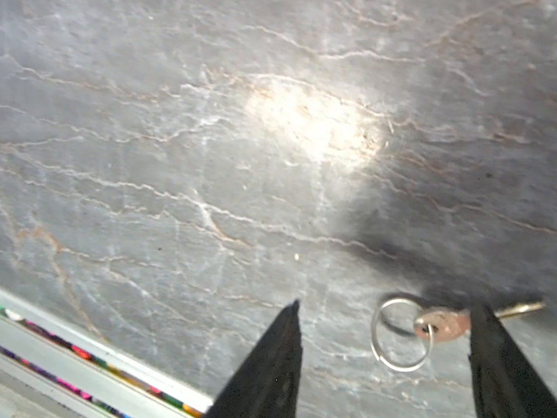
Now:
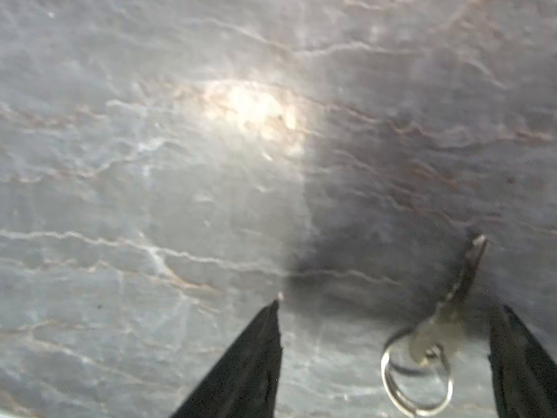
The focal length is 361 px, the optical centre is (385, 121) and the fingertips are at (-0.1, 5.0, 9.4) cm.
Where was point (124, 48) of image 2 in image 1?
[197, 45]
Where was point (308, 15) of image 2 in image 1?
[331, 28]
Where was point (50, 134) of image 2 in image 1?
[139, 106]
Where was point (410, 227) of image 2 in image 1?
[404, 208]
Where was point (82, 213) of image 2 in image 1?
[155, 170]
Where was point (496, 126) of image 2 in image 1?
[477, 126]
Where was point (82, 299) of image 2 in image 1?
[148, 241]
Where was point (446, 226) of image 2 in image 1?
[434, 210]
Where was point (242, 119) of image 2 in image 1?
[277, 106]
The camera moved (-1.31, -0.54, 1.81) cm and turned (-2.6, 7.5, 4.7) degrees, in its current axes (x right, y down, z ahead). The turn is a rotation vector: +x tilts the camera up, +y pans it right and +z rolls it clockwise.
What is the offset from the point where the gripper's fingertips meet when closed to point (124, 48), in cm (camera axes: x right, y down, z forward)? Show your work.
Match in image 1: (197, 45)
Lens distortion: small
With the camera's turn undone = (197, 45) rotated by (2.6, -7.5, -4.7) degrees = (123, 40)
Parallax in y = 40 − 48 = -8 px, too small to triangulate
Estimated depth ≈ 8.2 cm
Right of the camera ≈ -6.0 cm
Down from the camera ≈ -1.5 cm
From the fingertips = (right, down, depth) − fingertips = (-6.0, -1.5, 8.2) − (-0.1, 5.0, 9.4) = (-5.9, -6.5, -1.2) cm
Between the fingers? no
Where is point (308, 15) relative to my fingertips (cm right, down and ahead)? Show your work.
Match in image 1: (331, 28)
Lens distortion: small
With the camera's turn undone = (331, 28) rotated by (2.6, -7.5, -4.7) degrees = (272, 14)
Parallax in x = 272 − 308 = -36 px
Pixels from centre = 272 − 385 = -113 px
Depth = (focal length × move right − pixels from centre × move ahead) ÷ parallax = (361 × (-1.31) − (-113) × 1.81) ÷ (-36) = (-472.91 − (-204.53)) ÷ (-36) = -268.38 ÷ (-36) = 7.5 cm
Right of the camera ≈ -1.6 cm
Down from the camera ≈ -2.0 cm
From the fingertips = (right, down, depth) − fingertips = (-1.6, -2.0, 7.5) − (-0.1, 5.0, 9.4) = (-1.5, -7.0, -1.9) cm
Between the fingers? no
